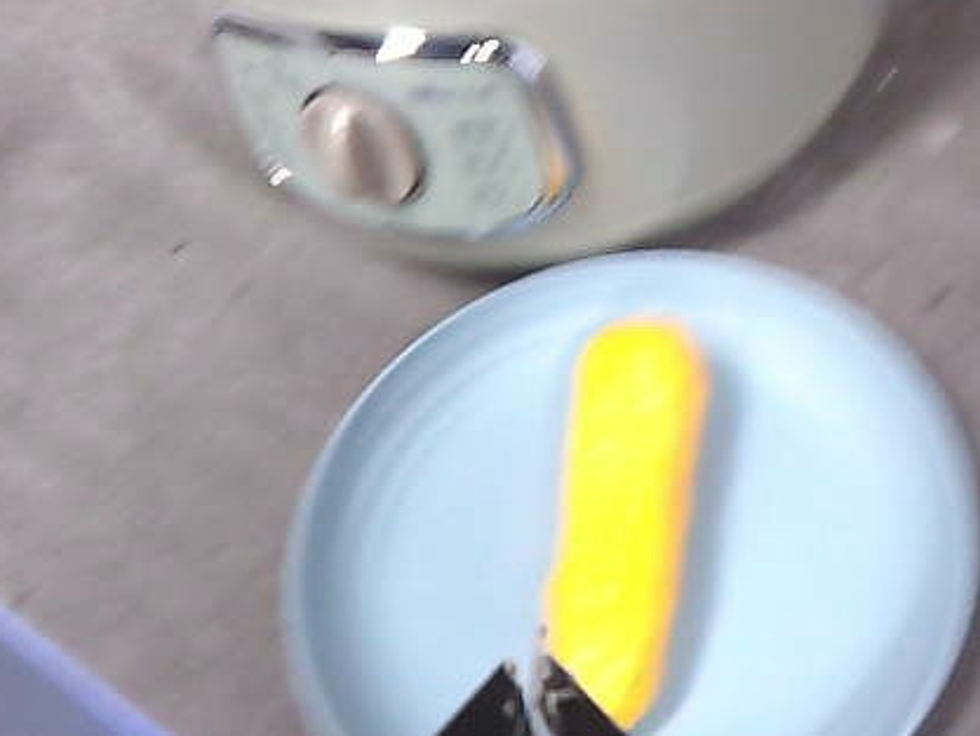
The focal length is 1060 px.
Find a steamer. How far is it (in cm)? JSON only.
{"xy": [699, 88], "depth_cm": 31.7}
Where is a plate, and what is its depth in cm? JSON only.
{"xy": [842, 511], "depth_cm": 32.0}
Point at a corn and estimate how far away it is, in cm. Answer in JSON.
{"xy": [626, 516], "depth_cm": 30.1}
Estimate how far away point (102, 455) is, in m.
0.398
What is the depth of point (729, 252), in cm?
38.3
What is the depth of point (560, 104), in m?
0.304
